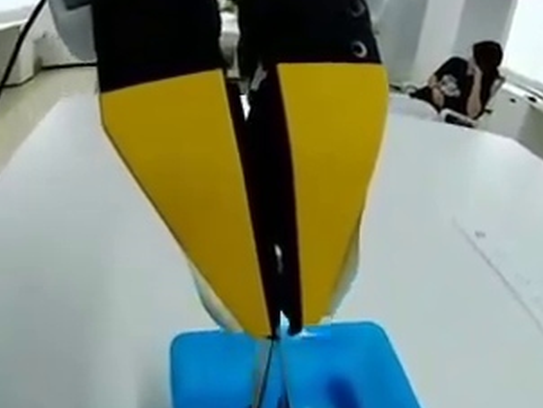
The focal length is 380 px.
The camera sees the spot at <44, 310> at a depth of 24cm.
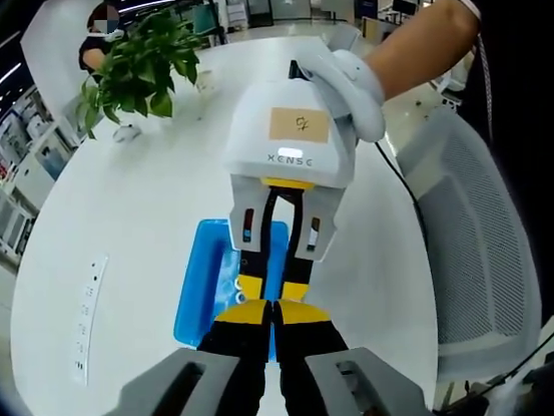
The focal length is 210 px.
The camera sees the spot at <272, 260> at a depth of 28cm.
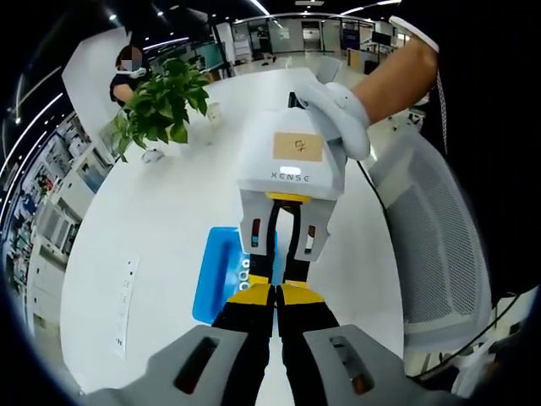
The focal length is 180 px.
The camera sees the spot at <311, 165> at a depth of 9cm.
